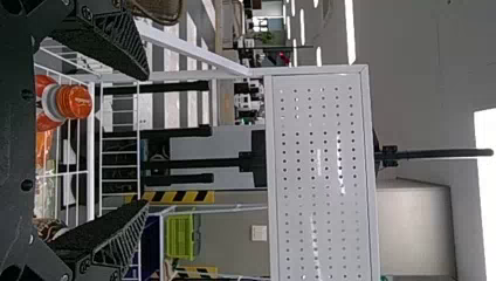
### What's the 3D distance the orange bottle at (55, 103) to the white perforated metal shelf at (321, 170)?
Around 39.6 centimeters.

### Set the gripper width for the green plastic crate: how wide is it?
It measures about 19.9 centimeters.

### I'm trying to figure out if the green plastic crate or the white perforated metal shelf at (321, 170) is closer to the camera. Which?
That's the white perforated metal shelf.

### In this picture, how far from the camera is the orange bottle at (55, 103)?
26.7 centimeters, roughly.

